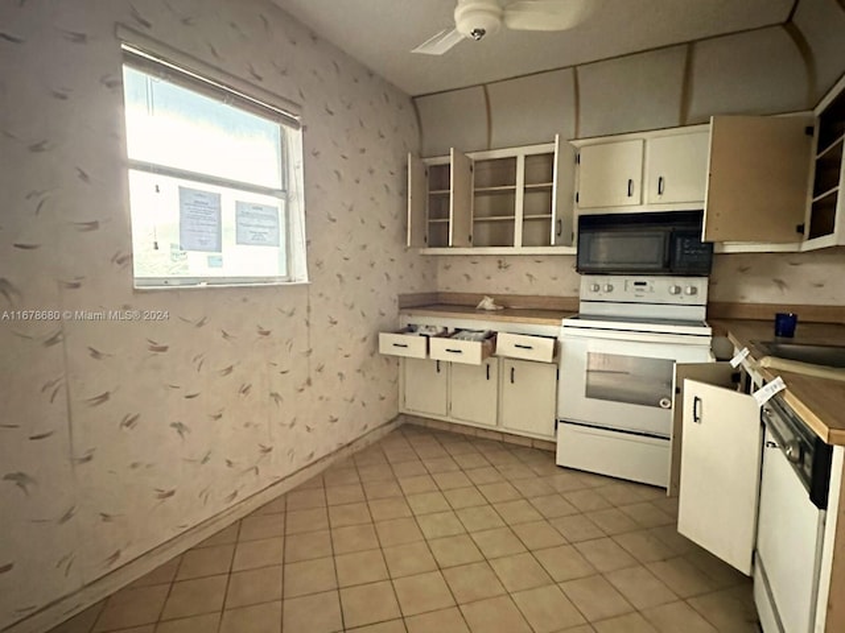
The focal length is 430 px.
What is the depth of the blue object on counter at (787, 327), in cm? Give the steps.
Edge pixels: (785, 312), (785, 338)
Physical span ≈ 12.5 cm
Span in the image = 338 - 312 = 26 px
Distance from the camera = focal length * physical span / span in the image = 430 * 12.5 / 26 = 206.7 cm
